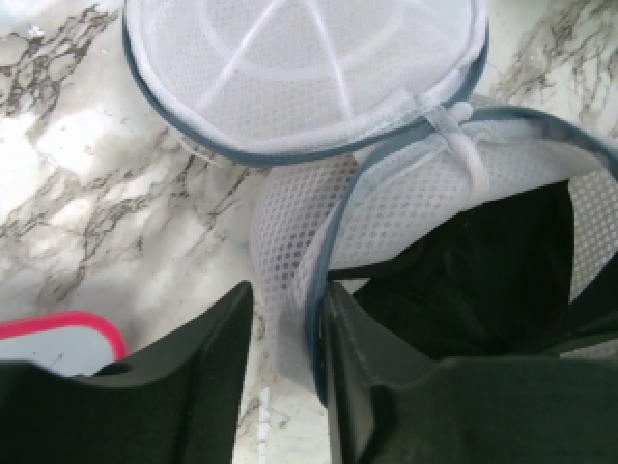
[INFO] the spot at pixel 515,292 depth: 201 mm.
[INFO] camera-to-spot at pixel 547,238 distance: 194 mm.
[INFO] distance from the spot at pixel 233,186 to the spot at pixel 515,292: 154 mm.
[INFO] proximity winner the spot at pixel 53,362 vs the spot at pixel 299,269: The spot at pixel 299,269.
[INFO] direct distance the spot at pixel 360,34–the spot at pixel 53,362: 187 mm.
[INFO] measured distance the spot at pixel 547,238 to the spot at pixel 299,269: 123 mm.
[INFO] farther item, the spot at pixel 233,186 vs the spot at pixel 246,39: The spot at pixel 233,186.
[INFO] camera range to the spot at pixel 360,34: 172 mm.
